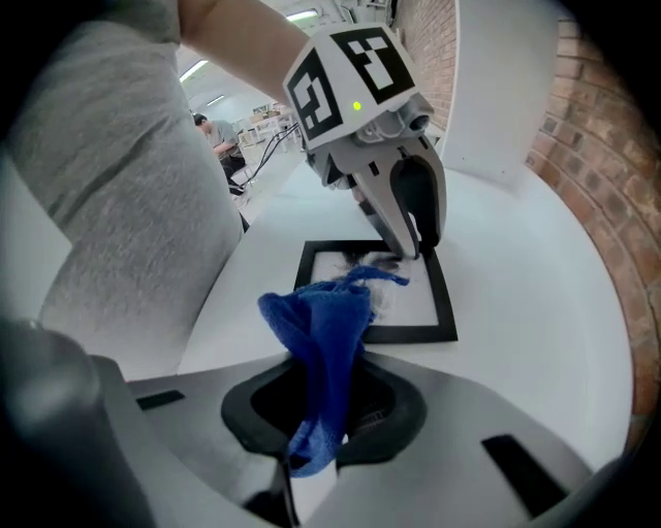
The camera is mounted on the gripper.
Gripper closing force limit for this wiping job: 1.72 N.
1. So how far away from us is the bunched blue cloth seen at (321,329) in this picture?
8.3 centimeters
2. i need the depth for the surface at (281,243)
20.5 centimeters
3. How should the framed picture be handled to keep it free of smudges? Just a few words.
Hold it by its edges
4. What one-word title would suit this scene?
Wiping
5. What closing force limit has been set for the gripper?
The gripper's closing force limit is set to 1.72 N.
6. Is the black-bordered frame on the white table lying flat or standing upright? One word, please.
Flat
